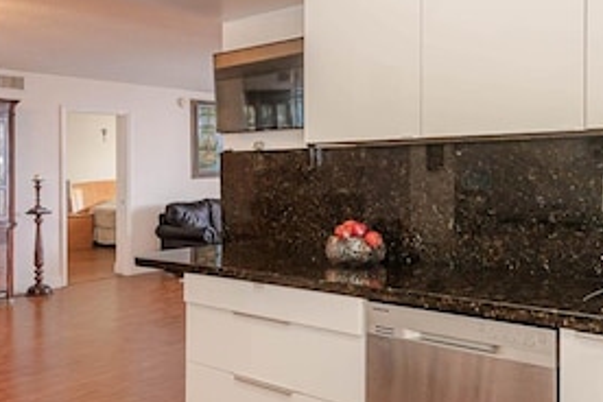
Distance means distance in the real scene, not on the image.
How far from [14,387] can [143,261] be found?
179 centimetres

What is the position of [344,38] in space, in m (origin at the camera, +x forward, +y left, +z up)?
(2.46, -0.17, 0.65)

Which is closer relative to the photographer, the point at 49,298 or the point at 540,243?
the point at 540,243

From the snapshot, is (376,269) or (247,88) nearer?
(376,269)

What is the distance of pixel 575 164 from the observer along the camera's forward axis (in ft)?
7.34

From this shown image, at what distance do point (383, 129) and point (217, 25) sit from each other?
2924 millimetres

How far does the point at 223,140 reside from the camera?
3.34 meters

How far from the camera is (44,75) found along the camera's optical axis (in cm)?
688

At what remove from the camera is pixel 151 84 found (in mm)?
7828

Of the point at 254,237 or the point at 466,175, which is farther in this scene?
the point at 254,237

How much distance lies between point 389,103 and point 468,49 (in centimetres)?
35

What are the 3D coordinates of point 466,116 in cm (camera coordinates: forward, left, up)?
(215, -56, 29)

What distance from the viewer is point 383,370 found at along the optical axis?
205 cm

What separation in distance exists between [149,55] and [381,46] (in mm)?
4227

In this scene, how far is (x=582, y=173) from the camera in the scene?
2.22 metres

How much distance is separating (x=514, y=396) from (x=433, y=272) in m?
0.69

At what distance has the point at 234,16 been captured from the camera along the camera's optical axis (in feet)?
10.8

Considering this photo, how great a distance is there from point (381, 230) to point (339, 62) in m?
0.77

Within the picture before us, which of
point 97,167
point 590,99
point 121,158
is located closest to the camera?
point 590,99

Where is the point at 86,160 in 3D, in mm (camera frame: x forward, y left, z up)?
(10859, 3768, 722)

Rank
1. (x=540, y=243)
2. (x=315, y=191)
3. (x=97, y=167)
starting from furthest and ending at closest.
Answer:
(x=97, y=167) → (x=315, y=191) → (x=540, y=243)

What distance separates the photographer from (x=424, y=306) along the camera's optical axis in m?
1.94

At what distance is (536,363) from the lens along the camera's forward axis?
68.4 inches
